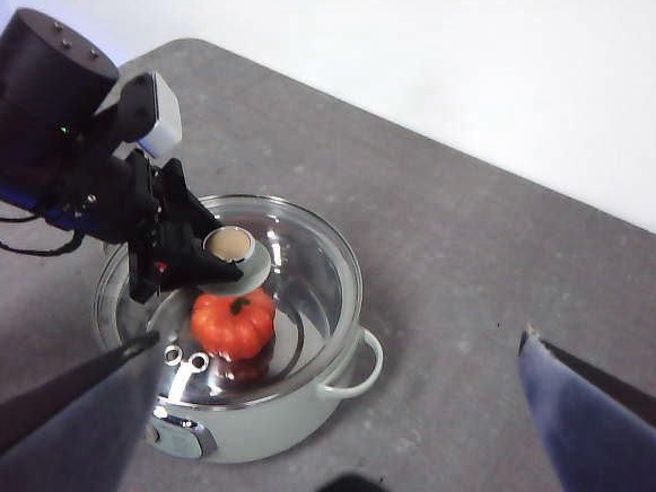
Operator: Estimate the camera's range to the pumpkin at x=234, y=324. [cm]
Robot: 47.6 centimetres
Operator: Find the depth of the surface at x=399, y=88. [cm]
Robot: 83.3 centimetres
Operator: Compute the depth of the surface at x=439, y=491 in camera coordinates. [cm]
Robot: 48.8 centimetres
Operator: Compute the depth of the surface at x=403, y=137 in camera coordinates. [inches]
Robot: 33.6 inches
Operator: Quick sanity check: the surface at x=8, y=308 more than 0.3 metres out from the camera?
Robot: yes
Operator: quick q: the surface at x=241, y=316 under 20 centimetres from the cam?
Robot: no
